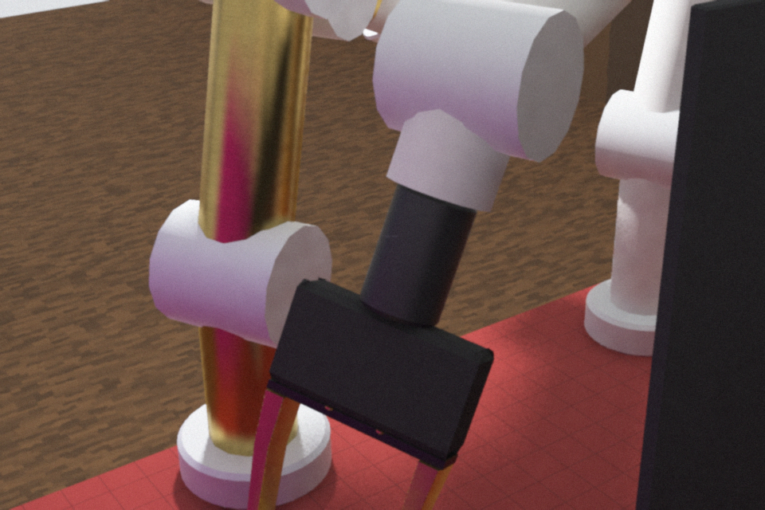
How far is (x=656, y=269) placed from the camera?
3.499ft

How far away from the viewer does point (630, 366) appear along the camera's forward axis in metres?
1.074

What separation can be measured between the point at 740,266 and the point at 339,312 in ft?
0.836

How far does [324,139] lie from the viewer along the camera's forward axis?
142.80 inches

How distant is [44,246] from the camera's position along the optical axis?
2.958 meters

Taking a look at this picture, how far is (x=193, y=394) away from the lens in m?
2.332

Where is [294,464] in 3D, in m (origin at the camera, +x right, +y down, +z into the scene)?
(-0.069, 0.163, 0.888)

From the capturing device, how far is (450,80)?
0.598 meters

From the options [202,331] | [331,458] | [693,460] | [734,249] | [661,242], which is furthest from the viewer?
[661,242]

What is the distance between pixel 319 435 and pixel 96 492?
18.4 centimetres

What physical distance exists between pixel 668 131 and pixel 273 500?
50.8 centimetres

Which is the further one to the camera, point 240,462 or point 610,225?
point 610,225

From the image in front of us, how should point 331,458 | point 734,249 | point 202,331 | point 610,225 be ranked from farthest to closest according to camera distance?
point 610,225
point 331,458
point 202,331
point 734,249

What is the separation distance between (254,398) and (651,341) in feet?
1.332

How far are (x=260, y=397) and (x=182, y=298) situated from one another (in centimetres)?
10.0

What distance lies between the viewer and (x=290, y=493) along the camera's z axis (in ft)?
2.928

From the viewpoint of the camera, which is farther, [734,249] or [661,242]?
[661,242]

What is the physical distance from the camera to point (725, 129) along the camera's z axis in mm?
430

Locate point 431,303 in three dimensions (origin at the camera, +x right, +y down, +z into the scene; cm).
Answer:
(2.7, 2.7, 63.4)

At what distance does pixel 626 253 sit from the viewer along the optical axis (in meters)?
1.071

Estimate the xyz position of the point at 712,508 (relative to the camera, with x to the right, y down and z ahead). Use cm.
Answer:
(15.2, 11.7, 52.6)
